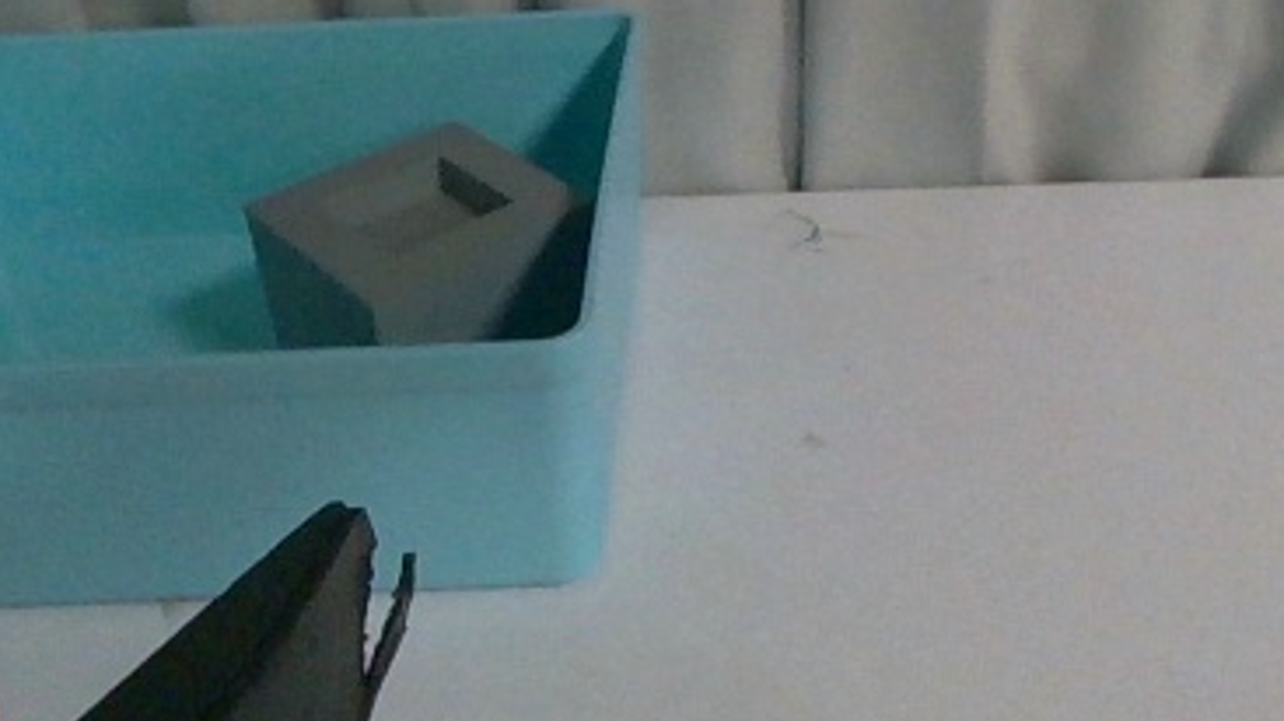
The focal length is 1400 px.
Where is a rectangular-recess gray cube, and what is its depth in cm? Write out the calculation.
Location: (404, 246)
Edge pixels: (262, 283), (571, 206)
Apparent size = √((571 - 262)² + (283 - 206)²) = 318 px
Actual size ≈ 11.5 cm
Depth = focal length × actual size / apparent size = 1400 × 11.5 / 318 = 50.6 cm
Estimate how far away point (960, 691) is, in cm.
40.7
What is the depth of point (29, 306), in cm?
58.8
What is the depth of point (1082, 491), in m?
0.477
